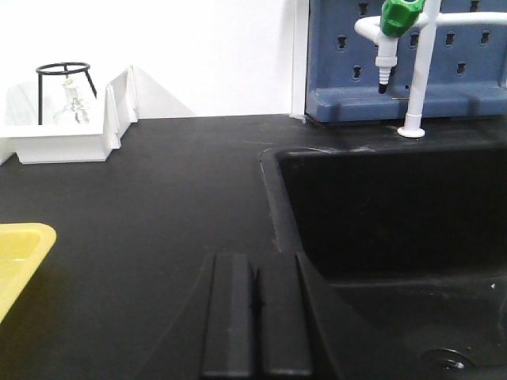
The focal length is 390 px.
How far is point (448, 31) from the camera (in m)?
0.756
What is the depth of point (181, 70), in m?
0.781
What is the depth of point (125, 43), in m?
0.751
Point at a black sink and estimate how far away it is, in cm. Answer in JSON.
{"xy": [396, 214], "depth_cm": 70.3}
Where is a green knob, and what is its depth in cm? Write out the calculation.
Location: (400, 16)
Endpoints: (380, 19), (417, 19)
Size in the image = 417 - 380 = 37 px
True size ≈ 3.9 cm
Depth = focal length · true size / size in the image = 390 · 3.9 / 37 = 41.1 cm
